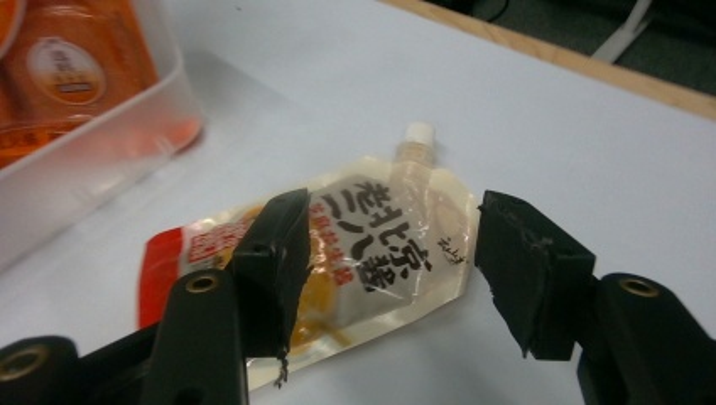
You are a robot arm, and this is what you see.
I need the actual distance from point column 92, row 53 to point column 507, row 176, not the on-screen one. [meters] Around 0.241 m.
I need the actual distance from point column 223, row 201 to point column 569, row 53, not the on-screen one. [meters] Around 0.285 m.
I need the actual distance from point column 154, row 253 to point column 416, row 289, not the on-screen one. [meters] Around 0.125 m.
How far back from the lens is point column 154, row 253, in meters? Around 0.176 m.
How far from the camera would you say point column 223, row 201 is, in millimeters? Around 209 mm.
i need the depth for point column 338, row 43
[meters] Around 0.294 m.
